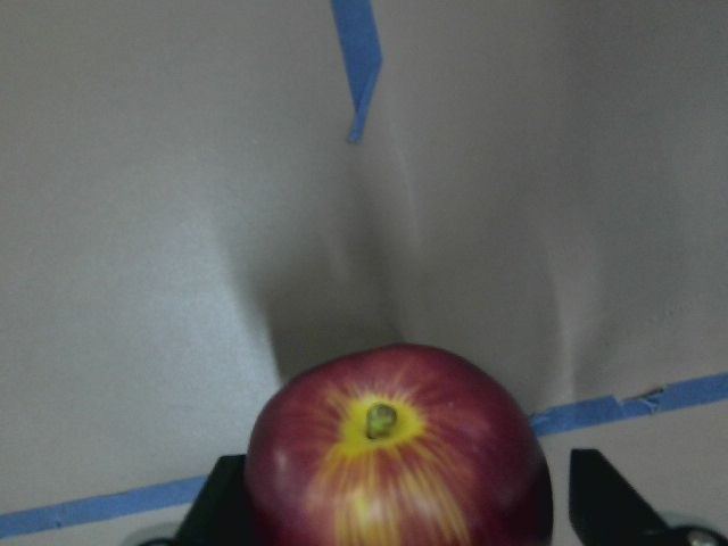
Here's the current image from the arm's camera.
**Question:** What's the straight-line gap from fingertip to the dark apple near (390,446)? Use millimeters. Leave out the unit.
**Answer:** 42

